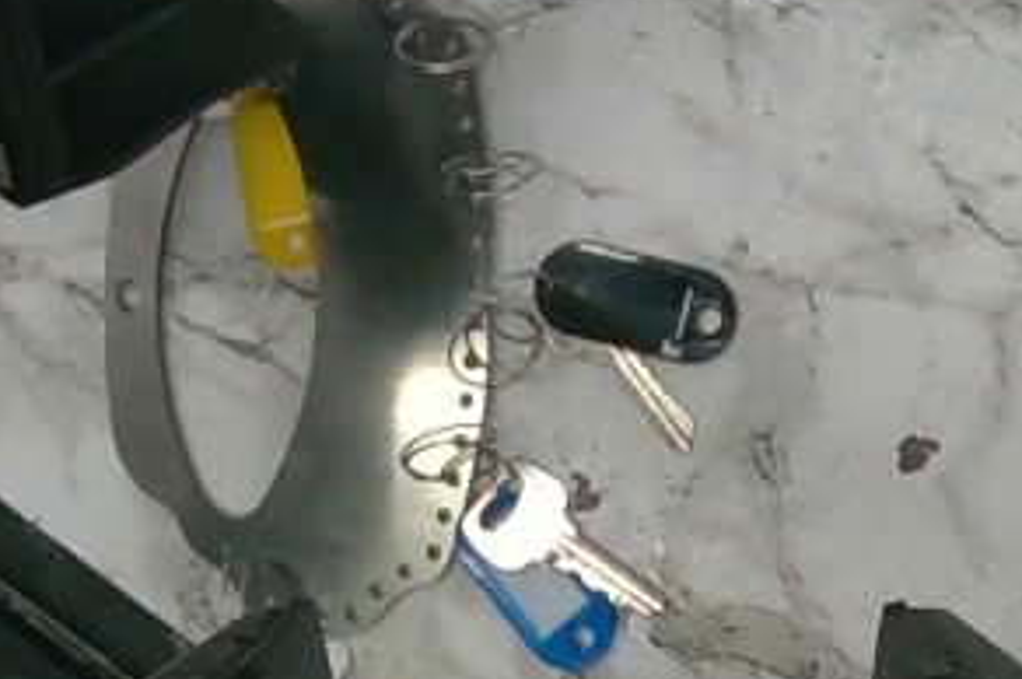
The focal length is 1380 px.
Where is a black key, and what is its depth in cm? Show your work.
Pixel: (610, 295)
Edges: (536, 277), (733, 326)
Size in pixels = sqrt((733 - 536)^2 + (326 - 277)^2) = 203 px
Actual size: about 4.9 cm
Distance = focal length * actual size / size in pixels = 1380 * 4.9 / 203 = 33.3 cm
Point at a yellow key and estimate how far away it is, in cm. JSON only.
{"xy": [274, 197], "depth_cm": 35.1}
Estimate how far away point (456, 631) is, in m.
0.340
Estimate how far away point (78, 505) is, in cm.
38.4
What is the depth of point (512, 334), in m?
0.332
